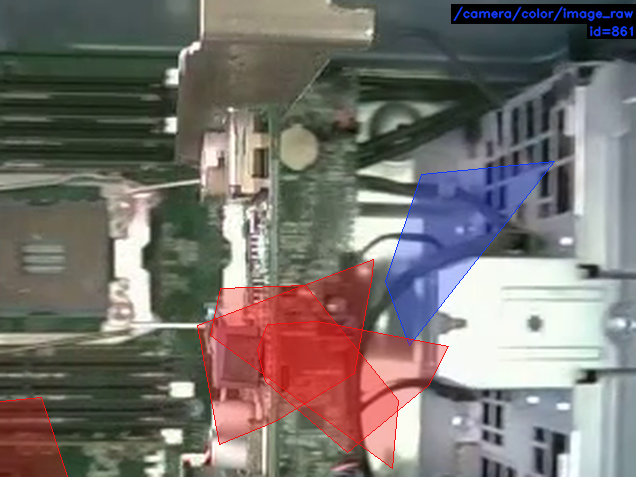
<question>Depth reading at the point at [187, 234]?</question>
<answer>14.7 inches</answer>
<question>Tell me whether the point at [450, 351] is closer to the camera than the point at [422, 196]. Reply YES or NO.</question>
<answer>YES</answer>
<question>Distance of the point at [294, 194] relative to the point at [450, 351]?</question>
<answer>4.5 inches</answer>
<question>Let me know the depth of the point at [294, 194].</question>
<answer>15.2 inches</answer>
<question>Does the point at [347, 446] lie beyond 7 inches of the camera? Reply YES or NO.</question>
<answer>YES</answer>
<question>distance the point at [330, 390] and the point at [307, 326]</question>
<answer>1.2 inches</answer>
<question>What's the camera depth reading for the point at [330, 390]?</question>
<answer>15.0 inches</answer>
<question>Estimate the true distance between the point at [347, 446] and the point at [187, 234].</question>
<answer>4.8 inches</answer>
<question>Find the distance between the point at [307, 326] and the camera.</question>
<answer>15.0 inches</answer>
